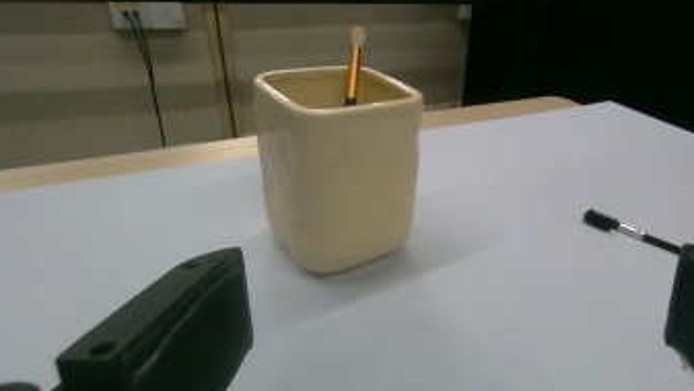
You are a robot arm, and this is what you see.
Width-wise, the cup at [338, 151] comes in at 9.5 cm.
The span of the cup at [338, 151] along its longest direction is 13.4 cm.
